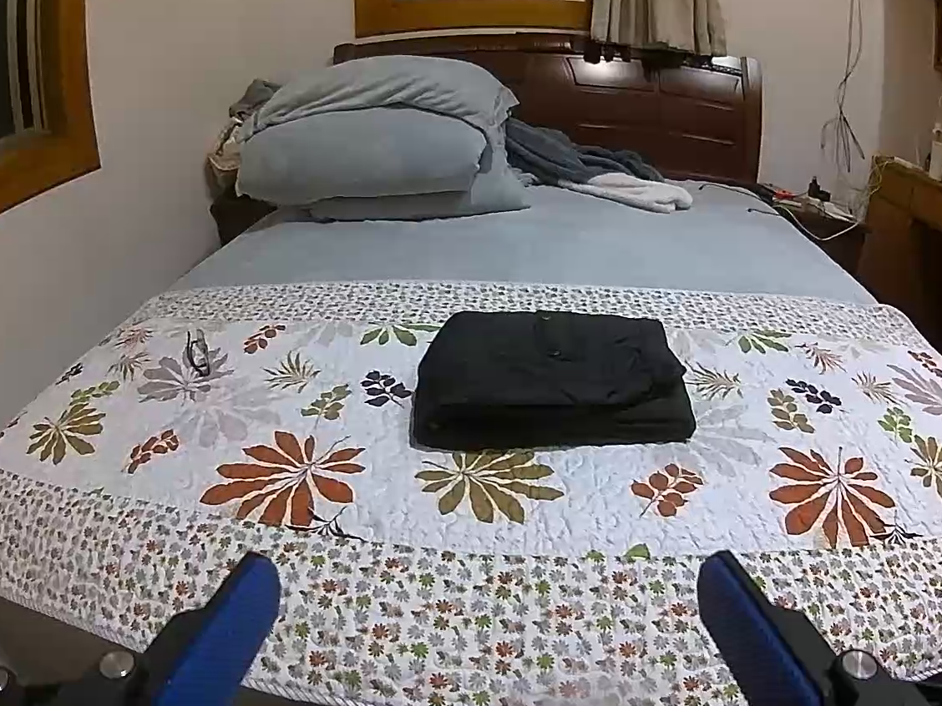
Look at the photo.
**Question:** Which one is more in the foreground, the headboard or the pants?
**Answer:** Looks like the pants.

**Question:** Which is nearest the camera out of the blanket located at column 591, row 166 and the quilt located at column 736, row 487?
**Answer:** The quilt, I think.

